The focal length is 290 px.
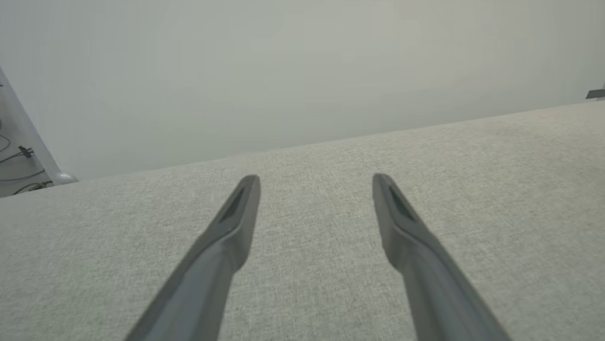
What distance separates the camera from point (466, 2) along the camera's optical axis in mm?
472

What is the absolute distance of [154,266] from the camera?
0.193 meters

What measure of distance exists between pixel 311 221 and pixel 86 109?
0.497 metres

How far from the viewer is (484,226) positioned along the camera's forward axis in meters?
0.200

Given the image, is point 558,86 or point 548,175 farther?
point 558,86

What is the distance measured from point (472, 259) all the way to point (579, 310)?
5.6cm

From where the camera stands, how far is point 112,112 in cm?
50.3

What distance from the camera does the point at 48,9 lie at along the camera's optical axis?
15.81 inches

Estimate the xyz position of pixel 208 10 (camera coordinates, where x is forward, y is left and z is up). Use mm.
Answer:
(432, 144, 248)

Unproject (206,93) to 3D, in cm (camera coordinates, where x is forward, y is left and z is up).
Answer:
(50.4, 17.0, 13.8)

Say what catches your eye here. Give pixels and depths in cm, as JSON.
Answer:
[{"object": "plain wall", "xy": [305, 51], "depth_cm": 48.5}]

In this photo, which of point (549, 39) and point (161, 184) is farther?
point (549, 39)

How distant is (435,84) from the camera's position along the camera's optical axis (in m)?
0.551

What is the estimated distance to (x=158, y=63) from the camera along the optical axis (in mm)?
466

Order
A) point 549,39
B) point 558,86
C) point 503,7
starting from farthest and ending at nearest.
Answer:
point 558,86 → point 549,39 → point 503,7

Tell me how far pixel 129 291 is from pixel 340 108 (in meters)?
0.461

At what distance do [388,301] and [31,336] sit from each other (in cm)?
20.5

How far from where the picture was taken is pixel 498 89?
1.889ft
